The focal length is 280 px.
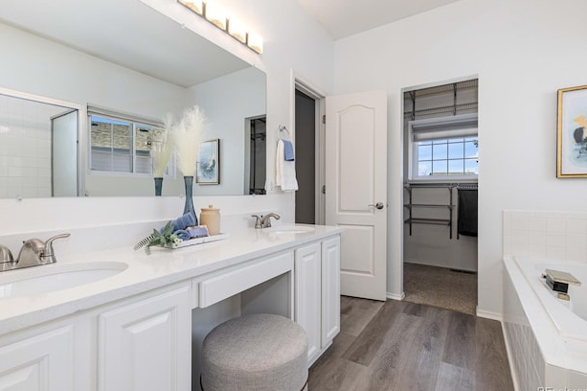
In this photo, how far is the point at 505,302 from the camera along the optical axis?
2.16 metres

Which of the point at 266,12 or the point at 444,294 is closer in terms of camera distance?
the point at 266,12

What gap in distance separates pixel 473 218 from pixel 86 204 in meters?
3.91

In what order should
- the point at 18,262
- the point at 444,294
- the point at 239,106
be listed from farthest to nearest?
the point at 444,294, the point at 239,106, the point at 18,262

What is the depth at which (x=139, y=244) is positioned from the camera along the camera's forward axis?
113 centimetres

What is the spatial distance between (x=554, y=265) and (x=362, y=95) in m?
2.05

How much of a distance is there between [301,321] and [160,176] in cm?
102

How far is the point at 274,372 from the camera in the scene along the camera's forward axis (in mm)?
991

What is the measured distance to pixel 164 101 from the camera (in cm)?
142

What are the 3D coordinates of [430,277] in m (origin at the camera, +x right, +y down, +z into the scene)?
(1.68, 1.00, 3.49)

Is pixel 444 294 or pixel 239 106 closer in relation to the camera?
pixel 239 106

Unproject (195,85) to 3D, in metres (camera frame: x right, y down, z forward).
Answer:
(-0.53, -0.60, 1.55)

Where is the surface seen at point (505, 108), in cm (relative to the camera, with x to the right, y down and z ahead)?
(172, -71, 233)

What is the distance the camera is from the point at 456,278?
344cm

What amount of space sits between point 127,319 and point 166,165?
2.77 ft

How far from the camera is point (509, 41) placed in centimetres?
232

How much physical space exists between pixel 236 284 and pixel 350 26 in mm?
2831

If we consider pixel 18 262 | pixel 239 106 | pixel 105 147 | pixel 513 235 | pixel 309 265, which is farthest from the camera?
pixel 513 235

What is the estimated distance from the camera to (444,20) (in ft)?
8.47

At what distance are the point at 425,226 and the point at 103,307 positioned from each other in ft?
13.5

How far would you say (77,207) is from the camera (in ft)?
3.57

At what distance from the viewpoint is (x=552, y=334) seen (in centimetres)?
109
